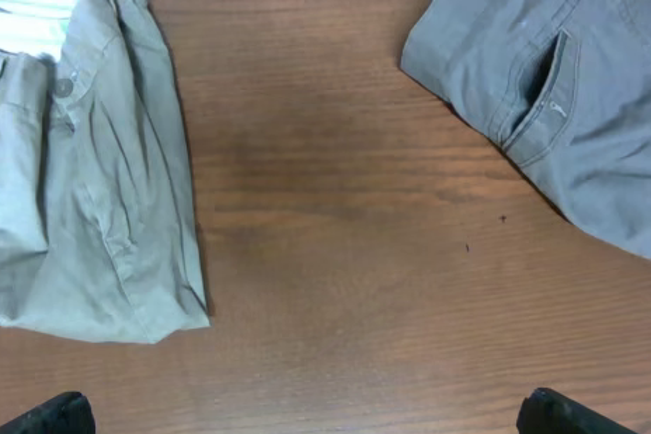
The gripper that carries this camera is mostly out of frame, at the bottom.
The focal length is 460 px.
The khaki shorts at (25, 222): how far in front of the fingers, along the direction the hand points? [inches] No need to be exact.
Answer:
Around 8 in forward.
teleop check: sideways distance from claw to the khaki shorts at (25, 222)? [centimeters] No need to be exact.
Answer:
That's 19 cm to the left.
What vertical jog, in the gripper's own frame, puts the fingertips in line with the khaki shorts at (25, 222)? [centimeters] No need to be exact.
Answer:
Move 4 cm down.
